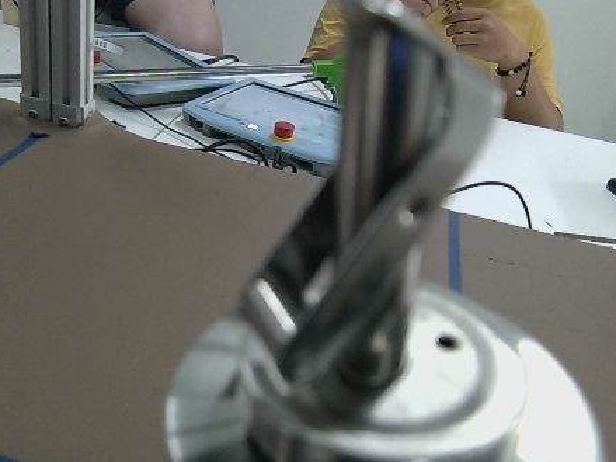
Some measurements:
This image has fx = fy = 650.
Prompt: Estimate depth: the point at column 511, row 49. Use cm. Leave out the unit.
Response: 124.1

Prompt: Tell me the distance from the viewpoint to the point at column 526, row 313. Use cm. Leave out the unit.
Response: 50.3

Prompt: What's the distance from my viewpoint to the point at column 284, row 400 in cm? Leave out the unit.
Response: 15.7

Prompt: I want to know how far the point at column 79, row 100 is from the camera. Use cm. Leave out the unit.
Response: 61.6

Prompt: nearer the camera? the point at column 30, row 138 or the point at column 87, row 318
Response: point at column 87, row 318

Prompt: Give the depth of the point at column 178, row 117 relative to the camera. Use cm. Leave out the unit.
Response: 97.9

Prompt: Let me check the distance from the point at column 511, row 49 to the point at column 526, row 313. Use cm. Leave out the unit.
Response: 86.6

Prompt: Estimate, in the real 3D scene, the distance from the point at column 178, row 117 to the point at column 30, row 138. Use cm. Leave out the unit.
Response: 38.8

